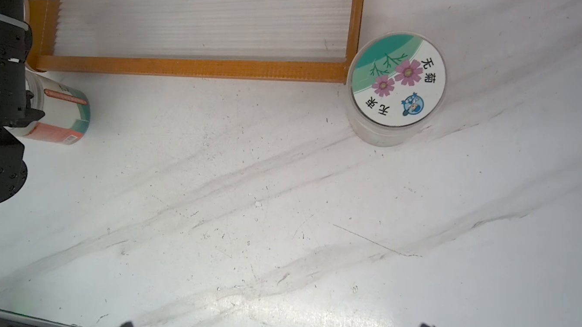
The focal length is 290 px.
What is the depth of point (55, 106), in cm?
39.6
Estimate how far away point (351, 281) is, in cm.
33.3
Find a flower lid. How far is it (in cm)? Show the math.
Location: (397, 73)
Edges: (397, 33), (397, 126)
Apparent size = 126 − 33 = 93 px
Physical size ≈ 7.7 cm
Depth = focal length × physical size ÷ apparent size = 290 × 7.7 ÷ 93 = 24.0 cm
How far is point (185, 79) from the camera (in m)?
0.407
